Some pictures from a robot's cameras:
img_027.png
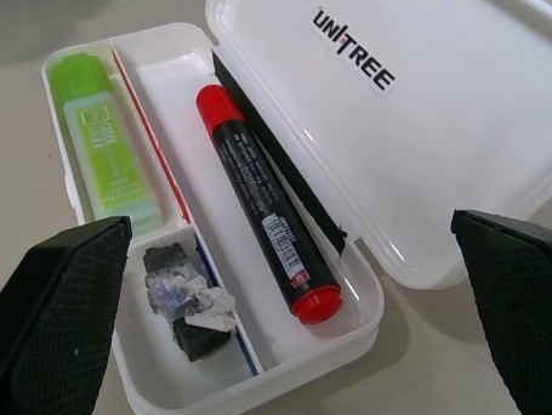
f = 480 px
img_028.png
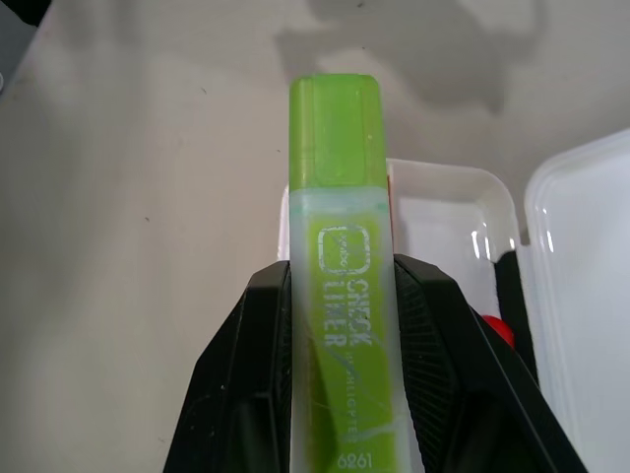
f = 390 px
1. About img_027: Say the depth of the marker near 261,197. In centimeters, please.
19.0 cm
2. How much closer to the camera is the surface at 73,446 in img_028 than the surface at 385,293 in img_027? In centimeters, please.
5.8 cm
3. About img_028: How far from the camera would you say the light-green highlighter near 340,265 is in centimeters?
8.7 cm
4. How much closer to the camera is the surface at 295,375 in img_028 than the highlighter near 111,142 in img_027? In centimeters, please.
13.0 cm
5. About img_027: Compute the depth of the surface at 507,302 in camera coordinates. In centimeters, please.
8.3 cm
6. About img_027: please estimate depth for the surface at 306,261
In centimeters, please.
17.0 cm
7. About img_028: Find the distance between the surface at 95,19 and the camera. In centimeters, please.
18.5 cm
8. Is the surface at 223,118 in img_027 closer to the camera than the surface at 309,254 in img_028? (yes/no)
no
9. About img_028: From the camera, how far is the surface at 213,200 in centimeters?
16.2 cm
